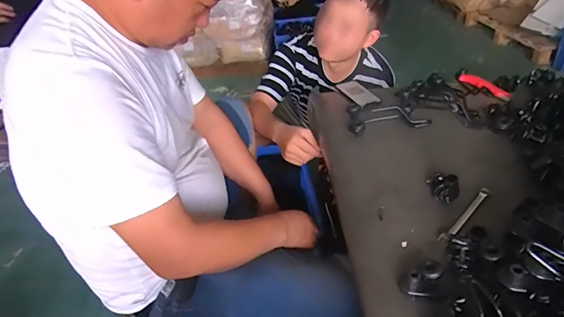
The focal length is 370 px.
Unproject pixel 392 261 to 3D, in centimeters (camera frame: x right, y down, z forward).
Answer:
(17.1, 16.0, 57.7)

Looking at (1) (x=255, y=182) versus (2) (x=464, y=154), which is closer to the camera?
(2) (x=464, y=154)

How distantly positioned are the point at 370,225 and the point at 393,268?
0.09 metres

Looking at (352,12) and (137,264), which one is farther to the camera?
(352,12)

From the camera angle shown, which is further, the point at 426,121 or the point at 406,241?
the point at 426,121

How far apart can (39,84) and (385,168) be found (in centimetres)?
61.2

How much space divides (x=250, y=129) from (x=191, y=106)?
243mm

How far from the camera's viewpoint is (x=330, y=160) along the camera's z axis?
2.677 feet

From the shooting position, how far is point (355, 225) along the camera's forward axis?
2.087ft

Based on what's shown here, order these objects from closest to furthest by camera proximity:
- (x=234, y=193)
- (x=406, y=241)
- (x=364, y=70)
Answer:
1. (x=406, y=241)
2. (x=234, y=193)
3. (x=364, y=70)

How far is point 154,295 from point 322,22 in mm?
957

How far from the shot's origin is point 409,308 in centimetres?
50.8

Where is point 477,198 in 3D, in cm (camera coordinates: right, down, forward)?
(35.3, 7.3, 67.1)

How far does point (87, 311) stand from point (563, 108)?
1.58m

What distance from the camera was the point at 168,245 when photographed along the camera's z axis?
528 mm

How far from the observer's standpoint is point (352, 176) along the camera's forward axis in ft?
2.46

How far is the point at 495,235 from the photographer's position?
1.968 feet

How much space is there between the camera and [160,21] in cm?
57.3

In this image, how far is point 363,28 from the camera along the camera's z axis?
1.15 m

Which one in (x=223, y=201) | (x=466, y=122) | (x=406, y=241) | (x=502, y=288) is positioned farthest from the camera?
(x=466, y=122)

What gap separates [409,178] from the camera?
2.413 ft

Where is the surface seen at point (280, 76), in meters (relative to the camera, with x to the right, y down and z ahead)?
(-0.005, -0.297, 1.343)

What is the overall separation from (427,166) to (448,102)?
262 millimetres
